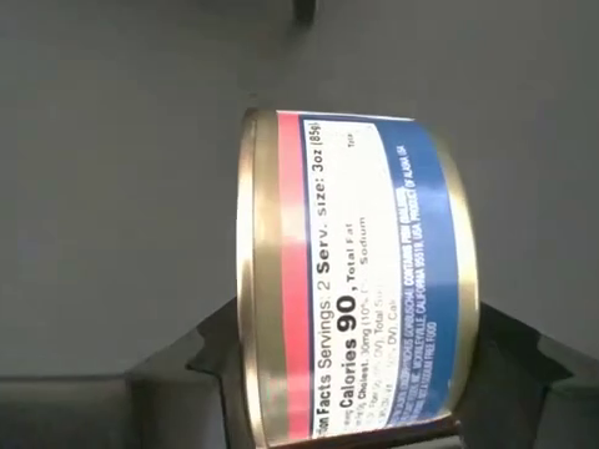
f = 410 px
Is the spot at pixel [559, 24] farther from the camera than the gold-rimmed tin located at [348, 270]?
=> Yes.
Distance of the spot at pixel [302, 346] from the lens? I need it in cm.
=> 7.0
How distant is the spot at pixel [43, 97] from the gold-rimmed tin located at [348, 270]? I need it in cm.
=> 22.6
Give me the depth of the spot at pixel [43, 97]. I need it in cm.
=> 22.4
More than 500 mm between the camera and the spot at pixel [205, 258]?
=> No.
